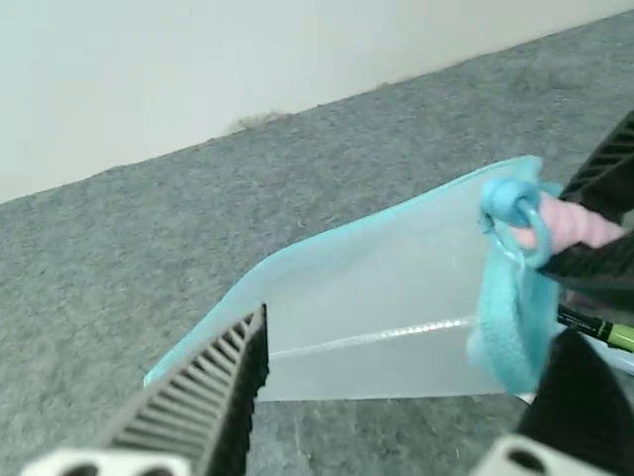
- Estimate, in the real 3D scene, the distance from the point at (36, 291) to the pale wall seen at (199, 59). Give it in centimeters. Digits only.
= 22.9
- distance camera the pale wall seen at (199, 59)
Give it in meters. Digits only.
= 0.386
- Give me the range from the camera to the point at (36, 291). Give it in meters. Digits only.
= 0.342
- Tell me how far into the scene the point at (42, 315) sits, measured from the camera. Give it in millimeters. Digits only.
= 324
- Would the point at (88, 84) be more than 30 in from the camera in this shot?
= No
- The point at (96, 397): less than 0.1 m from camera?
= No
